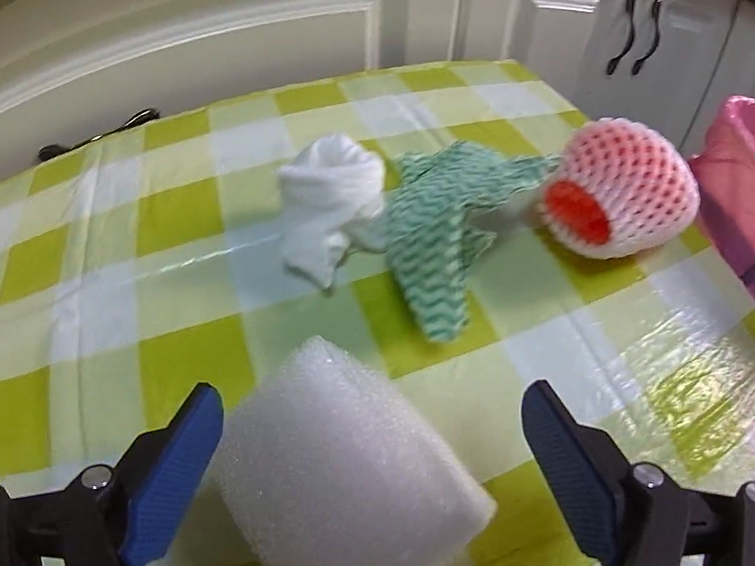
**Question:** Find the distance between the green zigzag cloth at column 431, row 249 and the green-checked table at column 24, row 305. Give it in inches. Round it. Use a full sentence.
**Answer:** The Euclidean distance from the green zigzag cloth at column 431, row 249 to the green-checked table at column 24, row 305 measures 10 in.

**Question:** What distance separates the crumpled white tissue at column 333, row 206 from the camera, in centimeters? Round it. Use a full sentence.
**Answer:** Relative to the camera, the crumpled white tissue at column 333, row 206 sits at a depth of 19 cm.

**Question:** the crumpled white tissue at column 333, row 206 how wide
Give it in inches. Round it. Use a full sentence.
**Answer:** The span of the crumpled white tissue at column 333, row 206 from edge to edge is 2 in.

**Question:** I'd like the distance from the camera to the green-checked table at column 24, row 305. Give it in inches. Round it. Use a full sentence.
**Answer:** The green-checked table at column 24, row 305 lies at roughly 8 in from the camera.

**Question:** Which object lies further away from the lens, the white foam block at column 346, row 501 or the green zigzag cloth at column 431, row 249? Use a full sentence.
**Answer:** In this photo, of the white foam block at column 346, row 501 and the green zigzag cloth at column 431, row 249, the more distant one is the green zigzag cloth.

